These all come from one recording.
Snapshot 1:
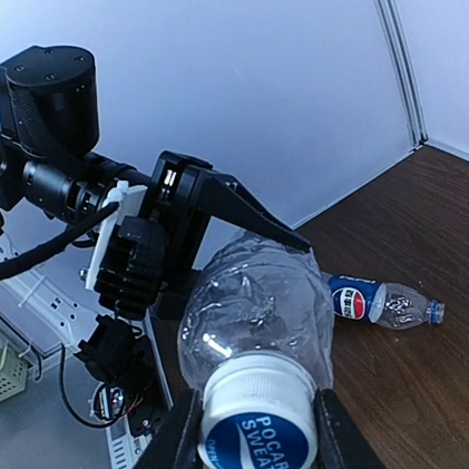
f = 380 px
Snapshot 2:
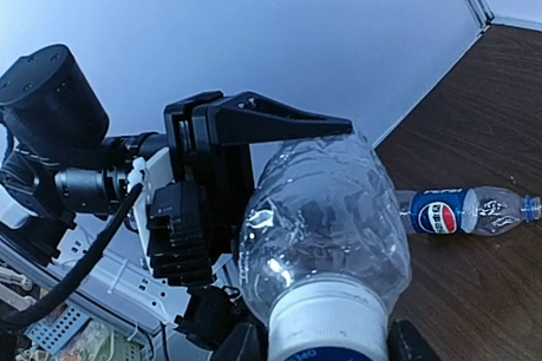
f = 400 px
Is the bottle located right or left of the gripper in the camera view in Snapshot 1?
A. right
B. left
A
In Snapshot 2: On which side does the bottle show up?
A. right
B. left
A
